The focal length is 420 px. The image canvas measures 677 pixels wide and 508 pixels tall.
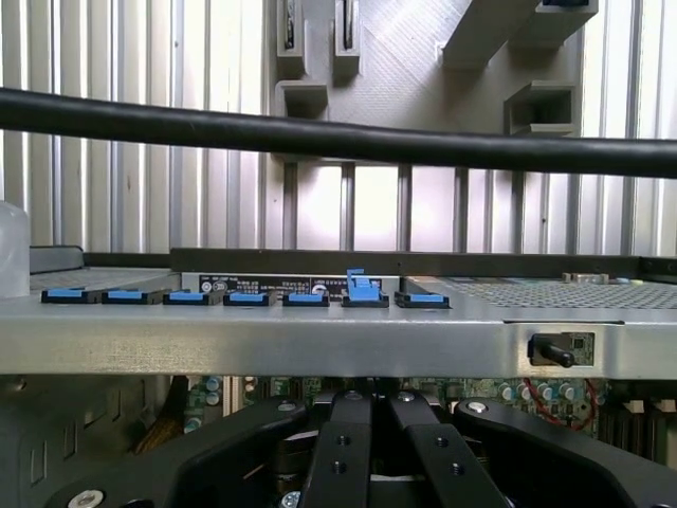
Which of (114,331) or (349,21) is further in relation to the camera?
(349,21)

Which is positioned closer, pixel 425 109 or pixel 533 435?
pixel 533 435

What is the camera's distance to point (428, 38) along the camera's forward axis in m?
0.278

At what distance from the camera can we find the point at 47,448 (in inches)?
6.04

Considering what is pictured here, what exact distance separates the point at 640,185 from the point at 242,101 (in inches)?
11.20

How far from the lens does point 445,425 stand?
3.77 inches

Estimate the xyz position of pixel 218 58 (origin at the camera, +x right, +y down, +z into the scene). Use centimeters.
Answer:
(-8.0, -13.5, 27.9)

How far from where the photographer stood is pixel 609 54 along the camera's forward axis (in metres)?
0.289

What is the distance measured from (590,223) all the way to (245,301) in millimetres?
263

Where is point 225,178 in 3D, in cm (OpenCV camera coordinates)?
(-7.7, -5.5, 28.5)

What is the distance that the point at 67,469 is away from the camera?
6.55 inches

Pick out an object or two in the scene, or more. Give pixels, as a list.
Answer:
- black cable [339, 141]

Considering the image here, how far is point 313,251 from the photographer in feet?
0.897

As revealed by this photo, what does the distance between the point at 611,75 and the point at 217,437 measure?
1.115 feet

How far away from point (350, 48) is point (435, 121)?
0.073 meters

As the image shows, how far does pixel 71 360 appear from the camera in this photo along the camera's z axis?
11.6 centimetres

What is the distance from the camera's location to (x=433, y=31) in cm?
27.7

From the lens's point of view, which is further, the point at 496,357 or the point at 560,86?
the point at 560,86
